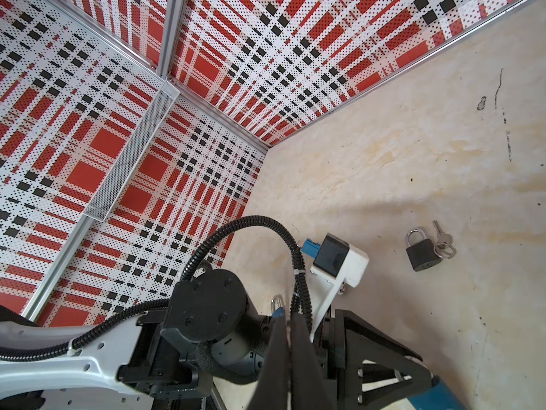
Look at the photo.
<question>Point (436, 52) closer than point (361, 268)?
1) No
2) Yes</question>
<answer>1</answer>
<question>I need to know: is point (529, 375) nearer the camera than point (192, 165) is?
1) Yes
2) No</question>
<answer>1</answer>
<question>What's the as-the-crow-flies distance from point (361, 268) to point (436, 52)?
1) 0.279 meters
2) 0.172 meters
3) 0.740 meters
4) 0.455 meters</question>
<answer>4</answer>
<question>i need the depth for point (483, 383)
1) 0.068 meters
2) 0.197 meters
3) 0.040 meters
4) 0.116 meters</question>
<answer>2</answer>
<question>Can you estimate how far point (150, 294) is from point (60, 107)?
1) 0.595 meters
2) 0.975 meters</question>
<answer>1</answer>
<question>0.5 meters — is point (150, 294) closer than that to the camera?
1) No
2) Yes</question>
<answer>1</answer>
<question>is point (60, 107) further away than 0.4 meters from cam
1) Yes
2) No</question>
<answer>1</answer>
